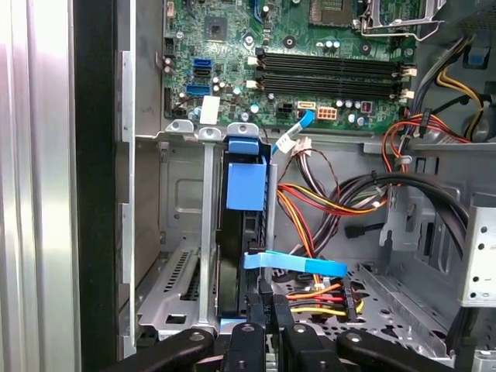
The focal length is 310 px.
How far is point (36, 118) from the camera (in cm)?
31.5
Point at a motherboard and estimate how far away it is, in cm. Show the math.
Position in the image: (276, 60)
Endpoints: (163, 60), (411, 67)
Size in the image = √((411 − 163)² + (67 − 60)²) = 248 px
True size ≈ 23.5 cm
Depth = focal length × true size ÷ size in the image = 310 × 23.5 ÷ 248 = 29.4 cm
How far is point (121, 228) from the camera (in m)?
0.162
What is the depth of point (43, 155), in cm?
32.0
